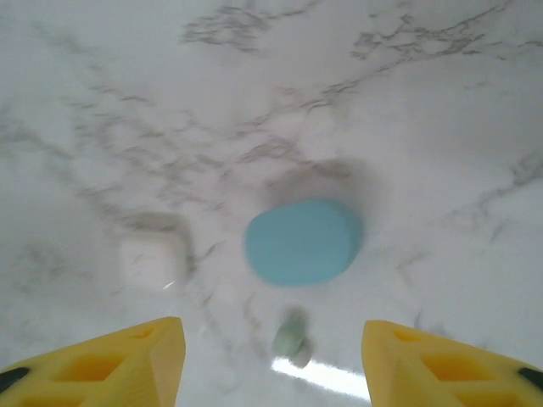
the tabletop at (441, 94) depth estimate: 6 in
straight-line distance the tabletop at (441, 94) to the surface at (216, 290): 7 in
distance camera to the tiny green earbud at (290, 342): 7 in
